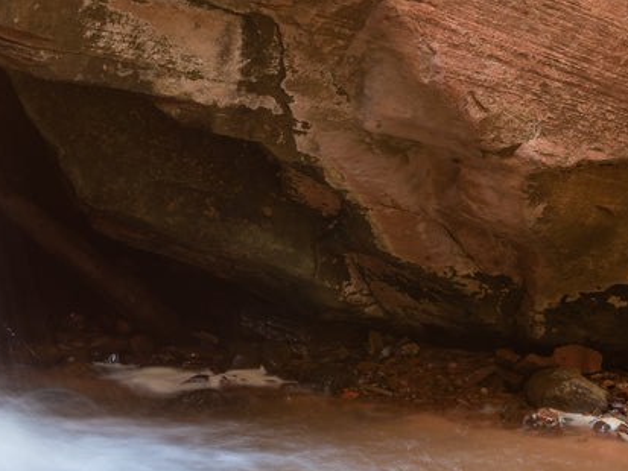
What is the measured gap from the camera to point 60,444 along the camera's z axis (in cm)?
429

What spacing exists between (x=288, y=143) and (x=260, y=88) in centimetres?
29

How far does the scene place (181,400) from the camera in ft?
17.0

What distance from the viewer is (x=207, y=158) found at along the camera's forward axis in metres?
5.38

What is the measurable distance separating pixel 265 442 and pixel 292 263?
1.23 metres

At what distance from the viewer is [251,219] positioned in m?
5.42

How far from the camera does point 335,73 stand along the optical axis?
4.61 metres

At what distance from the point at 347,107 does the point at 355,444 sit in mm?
1419

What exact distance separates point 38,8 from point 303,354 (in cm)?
250

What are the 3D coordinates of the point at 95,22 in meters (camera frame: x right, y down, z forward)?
(-0.93, -0.90, 4.45)

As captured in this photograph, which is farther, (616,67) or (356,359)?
(356,359)

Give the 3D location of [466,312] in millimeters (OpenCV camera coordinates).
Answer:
(759, 376, 5486)

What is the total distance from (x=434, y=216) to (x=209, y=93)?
1232 mm

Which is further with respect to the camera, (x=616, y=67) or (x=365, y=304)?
(x=365, y=304)

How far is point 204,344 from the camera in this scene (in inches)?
242

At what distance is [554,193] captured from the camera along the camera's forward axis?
4.76 metres

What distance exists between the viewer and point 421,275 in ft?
17.5

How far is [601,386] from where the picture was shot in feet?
17.1

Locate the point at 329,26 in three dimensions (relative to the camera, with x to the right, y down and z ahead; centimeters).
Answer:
(6, -88, 447)

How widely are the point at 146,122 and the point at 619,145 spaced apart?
7.39 feet
